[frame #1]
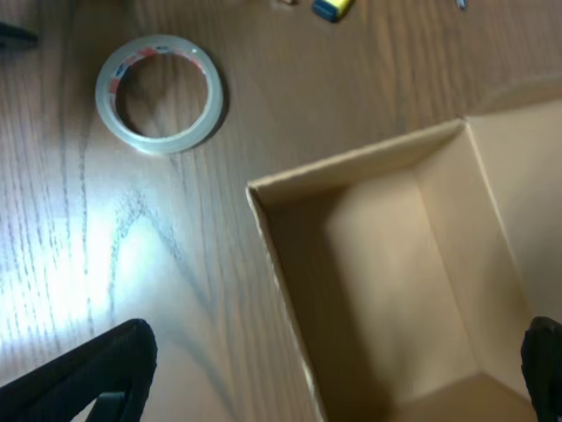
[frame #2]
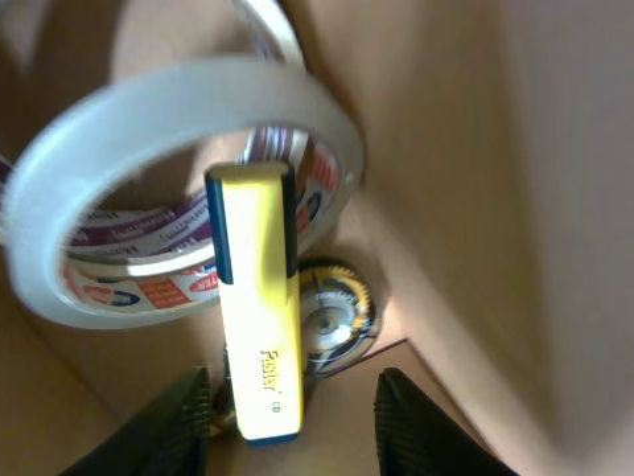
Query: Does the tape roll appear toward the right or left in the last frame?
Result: Left.
